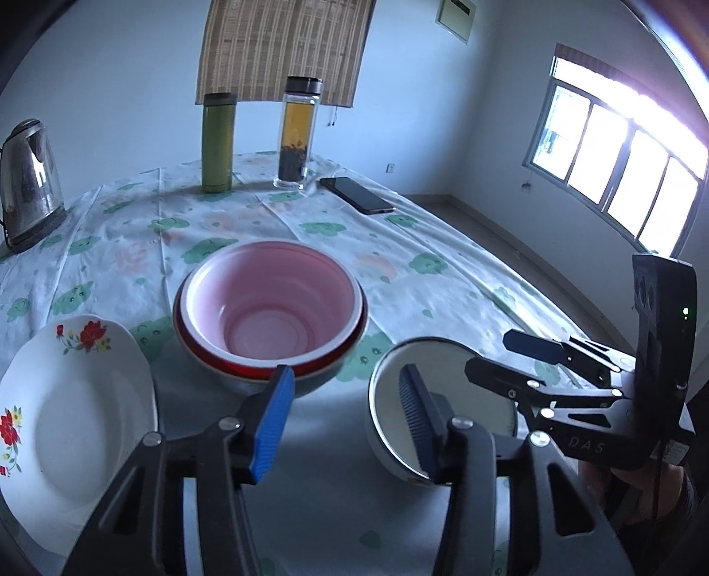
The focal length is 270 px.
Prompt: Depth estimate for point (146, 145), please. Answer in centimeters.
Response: 108.3cm

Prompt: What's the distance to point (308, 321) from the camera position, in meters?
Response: 0.212m

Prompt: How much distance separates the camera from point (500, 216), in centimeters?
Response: 268.9cm

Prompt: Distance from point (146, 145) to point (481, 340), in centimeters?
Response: 186.1cm

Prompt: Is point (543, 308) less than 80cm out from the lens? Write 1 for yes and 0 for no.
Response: 1

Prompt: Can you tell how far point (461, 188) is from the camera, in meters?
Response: 2.968m

